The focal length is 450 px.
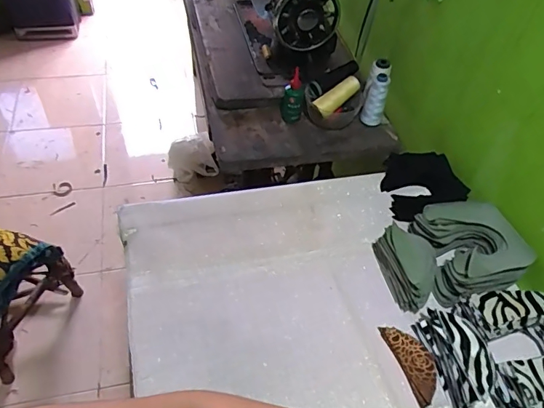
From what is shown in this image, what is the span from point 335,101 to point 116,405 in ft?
2.473

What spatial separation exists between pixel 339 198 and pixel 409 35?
1.435ft

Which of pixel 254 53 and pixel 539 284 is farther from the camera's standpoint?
pixel 254 53

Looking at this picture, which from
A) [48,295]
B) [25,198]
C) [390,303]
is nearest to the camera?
[390,303]

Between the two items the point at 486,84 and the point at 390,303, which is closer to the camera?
the point at 390,303

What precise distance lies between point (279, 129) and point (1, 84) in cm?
210.2

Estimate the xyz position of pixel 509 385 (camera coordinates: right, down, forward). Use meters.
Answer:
(0.311, 0.238, 0.595)

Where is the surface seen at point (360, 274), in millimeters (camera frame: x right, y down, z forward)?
(143, 114, 731)

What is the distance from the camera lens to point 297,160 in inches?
36.43

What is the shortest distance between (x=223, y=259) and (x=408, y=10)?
0.672m

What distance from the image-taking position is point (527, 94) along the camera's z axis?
0.685 metres

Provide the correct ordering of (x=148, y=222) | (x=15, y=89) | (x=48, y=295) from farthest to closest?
(x=15, y=89)
(x=48, y=295)
(x=148, y=222)

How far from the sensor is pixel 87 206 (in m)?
1.811

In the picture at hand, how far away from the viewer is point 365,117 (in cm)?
99.8

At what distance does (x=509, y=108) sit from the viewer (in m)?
0.726

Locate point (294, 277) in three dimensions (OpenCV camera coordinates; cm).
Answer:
(3.7, 11.8, 72.4)

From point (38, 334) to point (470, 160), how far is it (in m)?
1.361

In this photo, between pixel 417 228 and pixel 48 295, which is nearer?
pixel 417 228

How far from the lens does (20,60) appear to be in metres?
2.496

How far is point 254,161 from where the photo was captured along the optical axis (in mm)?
902

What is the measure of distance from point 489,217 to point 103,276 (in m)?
1.271

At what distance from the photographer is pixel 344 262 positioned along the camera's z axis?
0.745 metres

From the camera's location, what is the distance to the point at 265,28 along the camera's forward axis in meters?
1.243
